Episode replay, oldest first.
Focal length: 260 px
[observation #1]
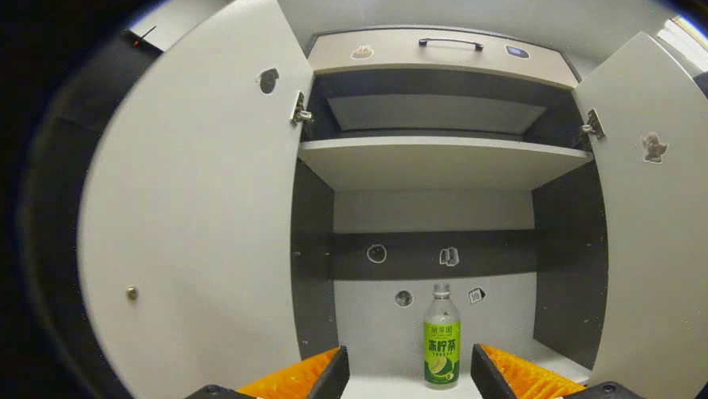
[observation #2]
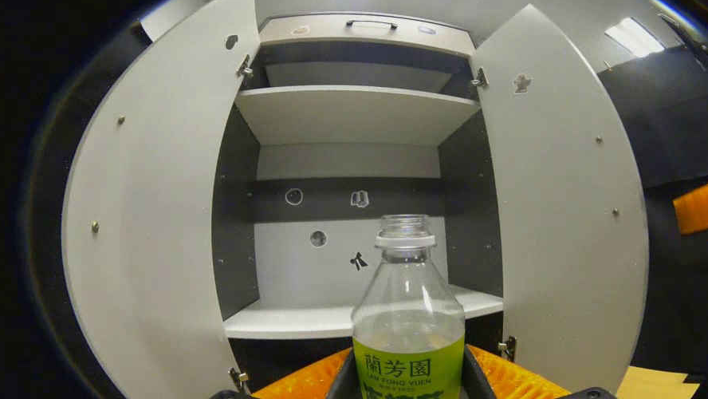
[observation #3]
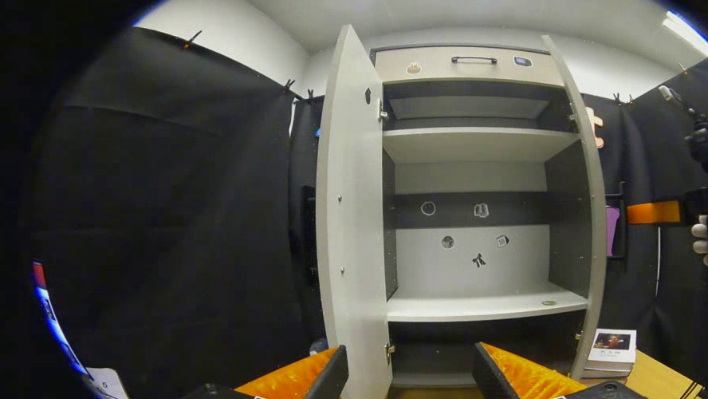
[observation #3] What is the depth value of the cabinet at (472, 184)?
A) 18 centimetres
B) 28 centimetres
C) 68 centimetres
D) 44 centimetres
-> C) 68 centimetres
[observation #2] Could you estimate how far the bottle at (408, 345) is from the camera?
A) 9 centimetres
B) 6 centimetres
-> A) 9 centimetres
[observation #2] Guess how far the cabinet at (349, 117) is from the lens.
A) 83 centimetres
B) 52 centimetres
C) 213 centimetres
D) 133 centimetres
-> B) 52 centimetres
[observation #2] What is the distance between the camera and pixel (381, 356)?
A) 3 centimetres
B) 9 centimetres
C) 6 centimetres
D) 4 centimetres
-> B) 9 centimetres
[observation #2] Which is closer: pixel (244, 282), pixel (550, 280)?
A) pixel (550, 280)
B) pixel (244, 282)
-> A) pixel (550, 280)
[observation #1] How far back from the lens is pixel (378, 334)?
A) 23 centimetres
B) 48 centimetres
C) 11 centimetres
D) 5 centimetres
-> B) 48 centimetres
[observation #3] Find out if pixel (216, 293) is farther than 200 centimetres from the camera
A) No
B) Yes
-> A) No
